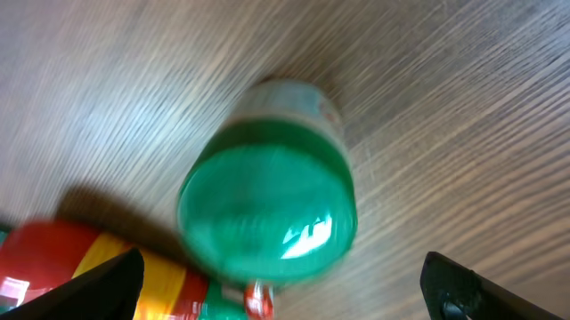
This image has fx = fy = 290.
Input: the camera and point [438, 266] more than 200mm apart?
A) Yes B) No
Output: B)
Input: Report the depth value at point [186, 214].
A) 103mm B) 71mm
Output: A)
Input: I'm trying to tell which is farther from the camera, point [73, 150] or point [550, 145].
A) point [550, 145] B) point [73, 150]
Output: B)
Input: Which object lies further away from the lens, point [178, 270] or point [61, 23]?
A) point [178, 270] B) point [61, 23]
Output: A)
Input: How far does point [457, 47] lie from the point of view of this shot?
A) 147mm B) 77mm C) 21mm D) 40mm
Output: A)
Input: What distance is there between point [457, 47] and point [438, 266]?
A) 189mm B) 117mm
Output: B)
